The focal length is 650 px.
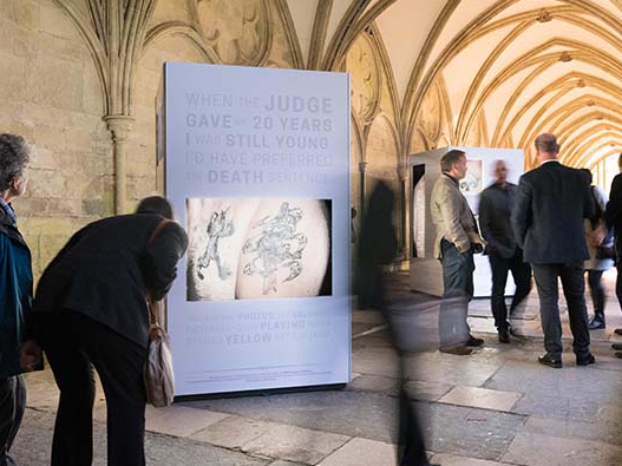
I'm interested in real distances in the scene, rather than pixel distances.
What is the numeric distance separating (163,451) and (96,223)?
146 centimetres

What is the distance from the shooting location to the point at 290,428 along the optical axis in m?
3.65

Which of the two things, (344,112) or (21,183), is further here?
(344,112)

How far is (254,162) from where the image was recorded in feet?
13.9

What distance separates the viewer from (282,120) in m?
4.30

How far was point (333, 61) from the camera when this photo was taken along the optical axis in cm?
1198

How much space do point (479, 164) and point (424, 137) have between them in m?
9.43

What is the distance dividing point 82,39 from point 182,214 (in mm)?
4318

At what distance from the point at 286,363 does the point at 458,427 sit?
1.24 meters

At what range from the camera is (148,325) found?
7.75 feet

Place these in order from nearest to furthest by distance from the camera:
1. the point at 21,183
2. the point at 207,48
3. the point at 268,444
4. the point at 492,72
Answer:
the point at 21,183, the point at 268,444, the point at 207,48, the point at 492,72

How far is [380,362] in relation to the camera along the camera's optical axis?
212 inches

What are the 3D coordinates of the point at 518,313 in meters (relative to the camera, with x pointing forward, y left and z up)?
(7.44, -2.39, -0.92)

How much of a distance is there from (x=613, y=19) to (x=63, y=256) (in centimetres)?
1605

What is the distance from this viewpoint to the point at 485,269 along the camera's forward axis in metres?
9.04

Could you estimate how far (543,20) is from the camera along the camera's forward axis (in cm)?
1716

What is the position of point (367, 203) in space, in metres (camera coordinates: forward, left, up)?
(2.54, -0.22, 0.12)

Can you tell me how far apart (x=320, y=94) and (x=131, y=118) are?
4.15 metres

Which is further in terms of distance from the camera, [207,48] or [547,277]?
[207,48]

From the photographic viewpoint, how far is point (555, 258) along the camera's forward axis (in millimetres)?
4712

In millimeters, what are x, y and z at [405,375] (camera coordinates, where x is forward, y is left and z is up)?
(2784, -405, -612)

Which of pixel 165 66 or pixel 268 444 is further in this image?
pixel 165 66

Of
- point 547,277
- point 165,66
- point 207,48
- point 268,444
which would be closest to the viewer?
point 268,444
